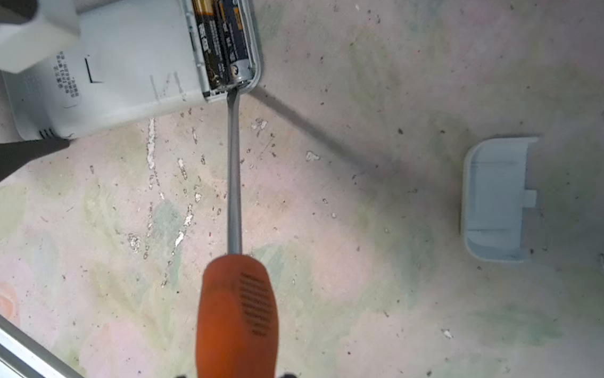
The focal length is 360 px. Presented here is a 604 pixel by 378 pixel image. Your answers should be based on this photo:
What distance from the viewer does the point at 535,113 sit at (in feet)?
0.652

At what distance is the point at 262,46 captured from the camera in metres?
0.185

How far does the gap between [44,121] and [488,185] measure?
22.9cm

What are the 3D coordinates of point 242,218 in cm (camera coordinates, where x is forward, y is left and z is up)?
(19.6, 3.3, -1.5)

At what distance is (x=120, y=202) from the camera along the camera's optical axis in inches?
7.49

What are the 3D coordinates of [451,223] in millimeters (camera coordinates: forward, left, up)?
(203, -73, -16)

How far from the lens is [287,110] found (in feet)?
0.623

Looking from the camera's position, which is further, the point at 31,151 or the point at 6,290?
the point at 6,290

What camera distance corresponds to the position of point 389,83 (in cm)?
19.2

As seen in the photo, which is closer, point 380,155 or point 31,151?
point 31,151

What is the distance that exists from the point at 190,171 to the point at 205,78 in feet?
0.156

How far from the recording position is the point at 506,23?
192mm

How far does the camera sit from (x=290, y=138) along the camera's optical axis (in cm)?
19.2

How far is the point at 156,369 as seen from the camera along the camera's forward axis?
0.205m

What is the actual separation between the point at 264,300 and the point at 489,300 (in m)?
0.160

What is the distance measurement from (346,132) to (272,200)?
51 mm

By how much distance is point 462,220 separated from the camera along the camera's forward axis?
200mm

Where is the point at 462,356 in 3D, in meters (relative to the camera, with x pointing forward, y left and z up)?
(0.214, -0.082, -0.084)

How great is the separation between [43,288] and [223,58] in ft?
0.553

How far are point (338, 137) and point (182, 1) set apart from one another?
102 millimetres
